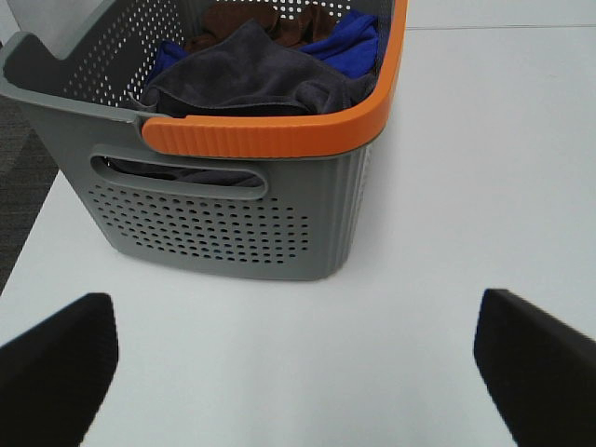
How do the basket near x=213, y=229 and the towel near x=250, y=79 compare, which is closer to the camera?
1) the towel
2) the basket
2
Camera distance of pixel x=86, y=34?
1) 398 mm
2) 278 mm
1
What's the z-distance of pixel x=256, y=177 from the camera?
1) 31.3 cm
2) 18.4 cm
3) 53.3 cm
1
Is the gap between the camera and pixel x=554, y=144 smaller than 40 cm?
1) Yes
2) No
2
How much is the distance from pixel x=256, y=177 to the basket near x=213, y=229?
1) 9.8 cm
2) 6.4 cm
2
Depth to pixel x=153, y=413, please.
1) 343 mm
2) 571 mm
1
